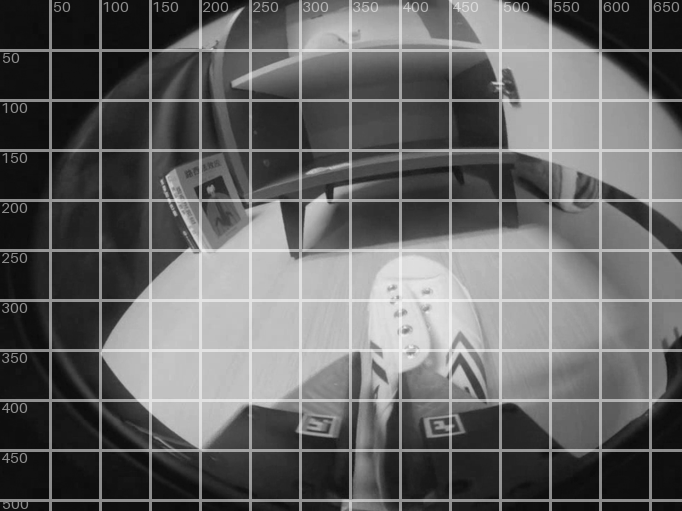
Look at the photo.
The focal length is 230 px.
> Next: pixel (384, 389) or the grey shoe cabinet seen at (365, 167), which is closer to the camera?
Pixel (384, 389)
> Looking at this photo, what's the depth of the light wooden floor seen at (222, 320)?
27.9 centimeters
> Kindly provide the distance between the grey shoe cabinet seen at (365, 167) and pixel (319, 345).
21.9 centimeters
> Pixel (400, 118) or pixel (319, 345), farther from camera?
Pixel (400, 118)
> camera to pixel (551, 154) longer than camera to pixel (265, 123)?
No
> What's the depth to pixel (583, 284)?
14.2 centimeters
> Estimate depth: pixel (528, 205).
30.9 centimeters
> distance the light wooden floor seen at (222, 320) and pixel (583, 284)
44.5 centimeters
